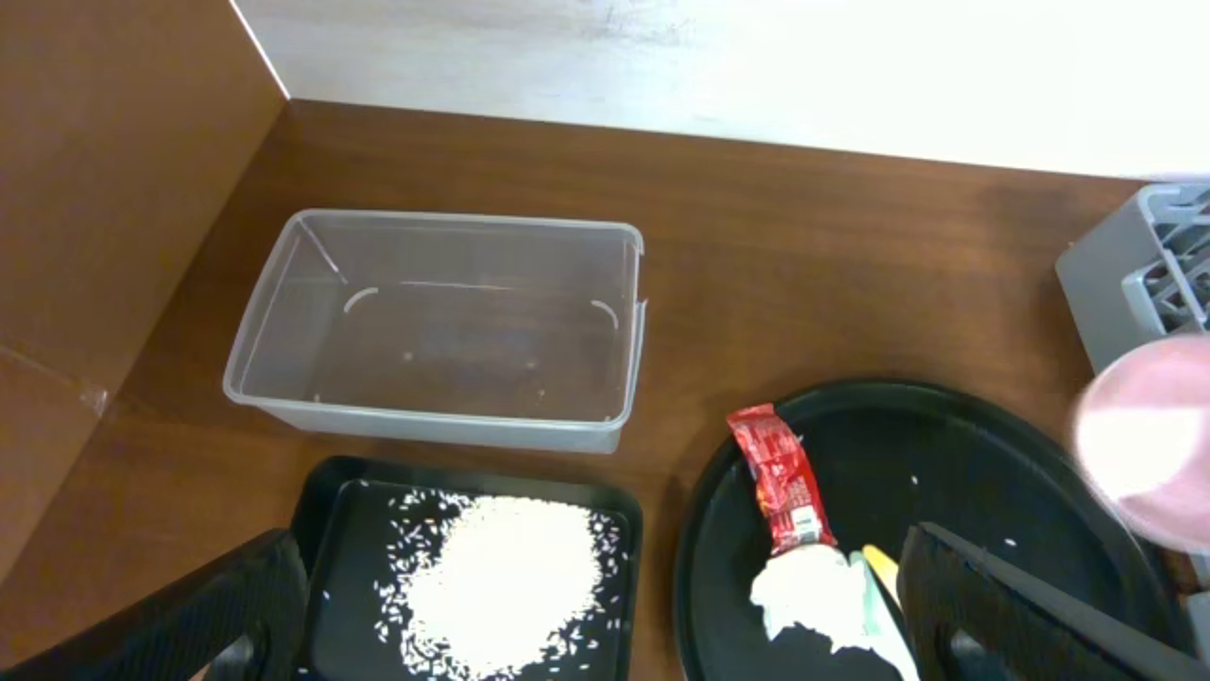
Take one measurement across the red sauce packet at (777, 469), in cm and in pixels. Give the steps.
Real size ~ 11.2 cm
Edges: (756, 407), (802, 543)
Apparent size = sqrt((802 - 756)**2 + (543 - 407)**2) = 144 px
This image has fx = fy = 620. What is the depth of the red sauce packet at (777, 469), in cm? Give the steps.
Distance = focal length * real size / apparent size = 620 * 11.2 / 144 = 48.2 cm
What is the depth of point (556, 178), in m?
0.687
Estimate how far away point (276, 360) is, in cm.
52.0
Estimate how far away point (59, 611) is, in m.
0.481
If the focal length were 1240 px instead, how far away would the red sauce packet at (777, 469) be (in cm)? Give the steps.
Distance = focal length * real size / apparent size = 1240 * 11.2 / 144 = 96.4 cm
